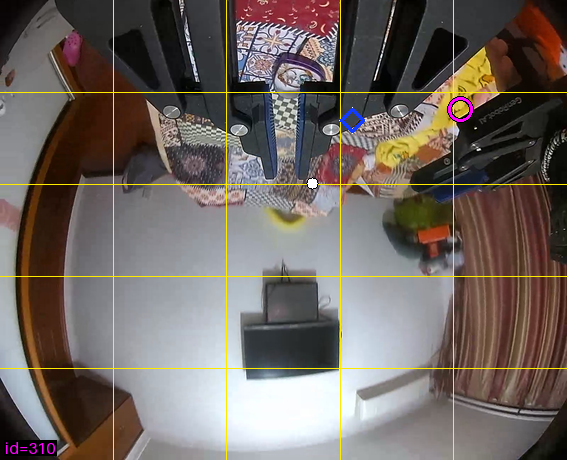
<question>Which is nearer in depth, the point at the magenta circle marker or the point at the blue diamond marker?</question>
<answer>point at the blue diamond marker</answer>
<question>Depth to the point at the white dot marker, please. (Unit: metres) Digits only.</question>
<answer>0.89</answer>
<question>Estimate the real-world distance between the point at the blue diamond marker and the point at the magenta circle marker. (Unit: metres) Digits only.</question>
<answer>0.72</answer>
